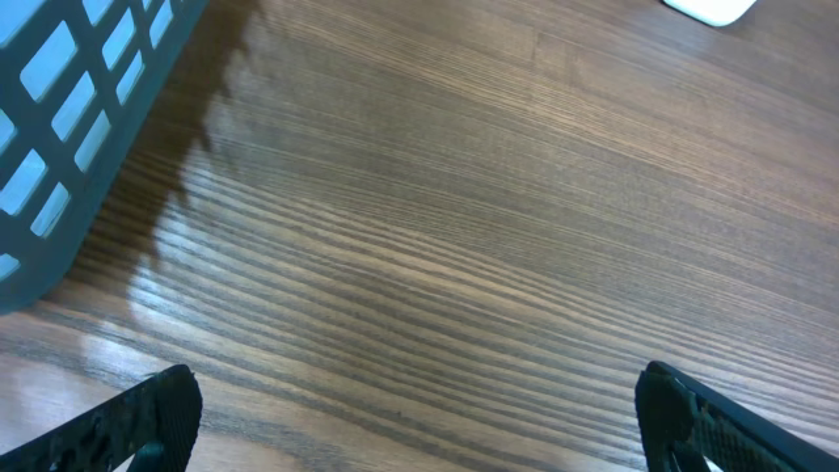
- For the TCP to reach the basket at (88, 50), what translation is needed in the TCP frame? Reply in plain English.
- I'd say 4.7 inches left, 2.6 inches up and 3.7 inches forward.
